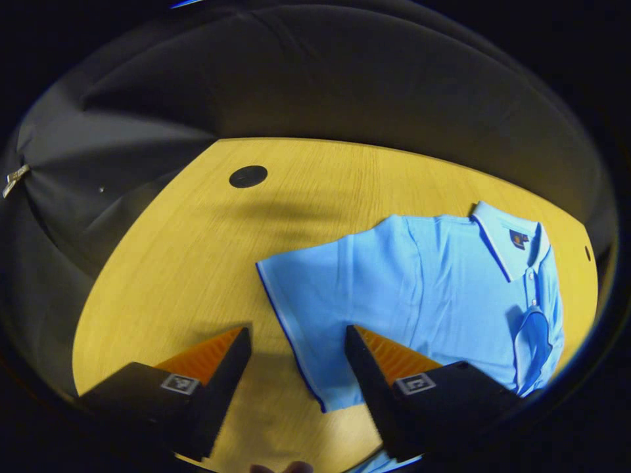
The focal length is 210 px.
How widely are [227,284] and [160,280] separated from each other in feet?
0.245

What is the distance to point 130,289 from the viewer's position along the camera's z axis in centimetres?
15.0

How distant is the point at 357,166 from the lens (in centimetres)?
28.4

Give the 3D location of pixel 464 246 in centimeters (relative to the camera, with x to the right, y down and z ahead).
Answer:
(17.2, 1.1, 19.8)

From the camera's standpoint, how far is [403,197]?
246 mm

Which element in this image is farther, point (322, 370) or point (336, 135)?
point (336, 135)

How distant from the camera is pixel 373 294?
168 mm

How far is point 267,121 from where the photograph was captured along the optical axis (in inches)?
11.67

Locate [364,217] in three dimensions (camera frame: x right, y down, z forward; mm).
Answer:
(54, -23, 224)

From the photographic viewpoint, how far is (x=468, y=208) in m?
0.239

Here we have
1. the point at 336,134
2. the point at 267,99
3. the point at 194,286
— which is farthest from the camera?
the point at 336,134

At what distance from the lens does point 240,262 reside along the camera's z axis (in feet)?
0.596

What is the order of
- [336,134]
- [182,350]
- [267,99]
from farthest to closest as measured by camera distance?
1. [336,134]
2. [267,99]
3. [182,350]

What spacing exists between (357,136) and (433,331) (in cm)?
32.5

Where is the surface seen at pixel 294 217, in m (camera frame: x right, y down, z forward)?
(-0.023, -0.023, 0.222)

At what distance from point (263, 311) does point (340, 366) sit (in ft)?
0.255

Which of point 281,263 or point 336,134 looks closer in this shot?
point 281,263

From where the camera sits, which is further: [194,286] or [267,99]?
[267,99]

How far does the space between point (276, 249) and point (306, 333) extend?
0.300 ft

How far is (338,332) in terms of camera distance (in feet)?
0.479

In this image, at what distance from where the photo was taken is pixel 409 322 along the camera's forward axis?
0.150 meters

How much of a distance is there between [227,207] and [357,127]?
0.241m

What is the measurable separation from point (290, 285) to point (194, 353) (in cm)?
9.8
